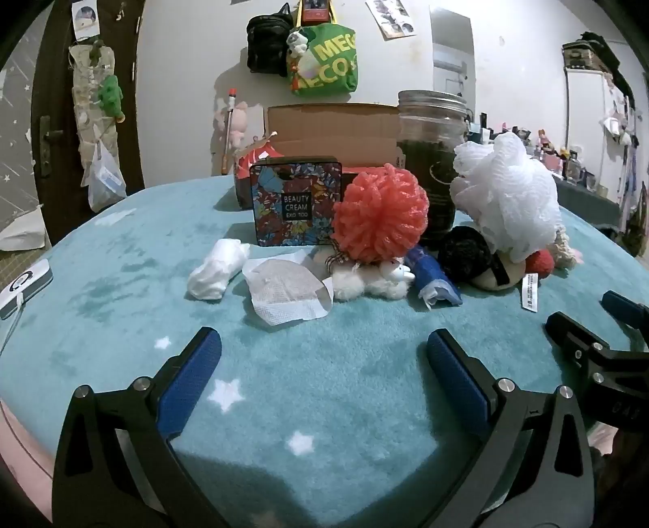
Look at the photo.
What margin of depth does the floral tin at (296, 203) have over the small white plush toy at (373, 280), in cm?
4.6
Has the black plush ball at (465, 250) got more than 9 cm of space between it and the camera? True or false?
true
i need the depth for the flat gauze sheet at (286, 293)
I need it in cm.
12.7
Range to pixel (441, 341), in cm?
9.2
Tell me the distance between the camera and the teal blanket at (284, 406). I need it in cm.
8.3
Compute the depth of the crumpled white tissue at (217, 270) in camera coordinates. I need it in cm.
13.6
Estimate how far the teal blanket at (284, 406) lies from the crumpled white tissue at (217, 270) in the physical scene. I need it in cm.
8.6
